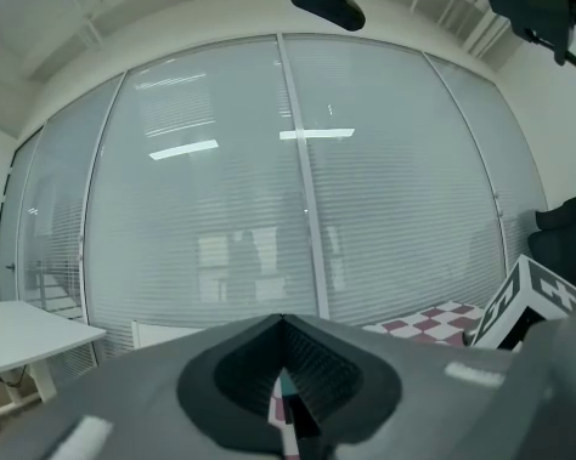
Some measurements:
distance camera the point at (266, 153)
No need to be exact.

65 cm

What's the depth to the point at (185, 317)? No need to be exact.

57 cm

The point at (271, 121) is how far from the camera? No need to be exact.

67 cm

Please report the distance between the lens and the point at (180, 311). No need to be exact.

57 cm

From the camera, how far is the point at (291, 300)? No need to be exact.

59 cm

